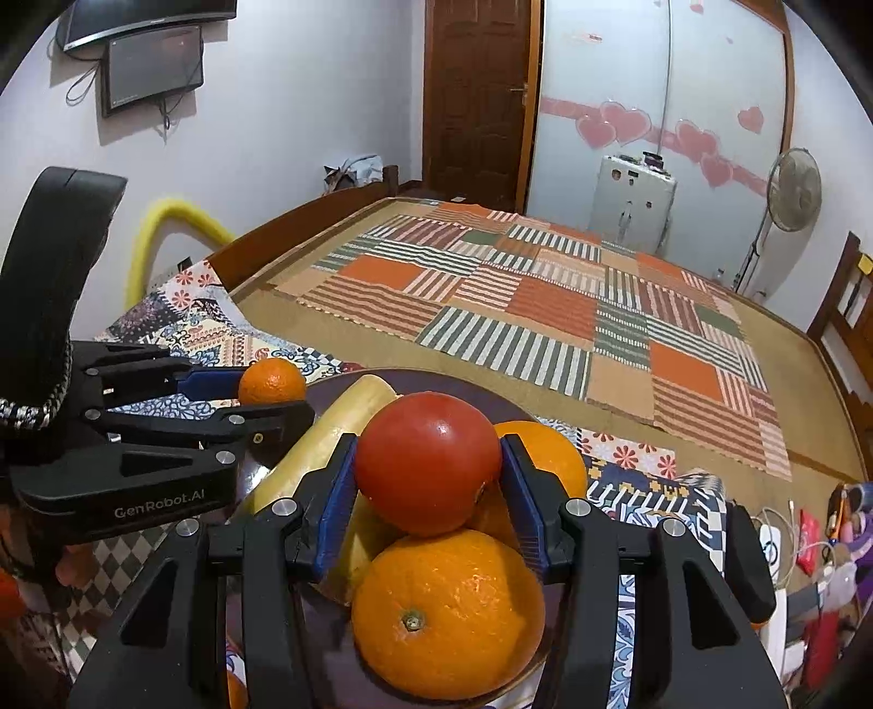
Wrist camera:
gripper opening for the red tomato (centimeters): 4.1
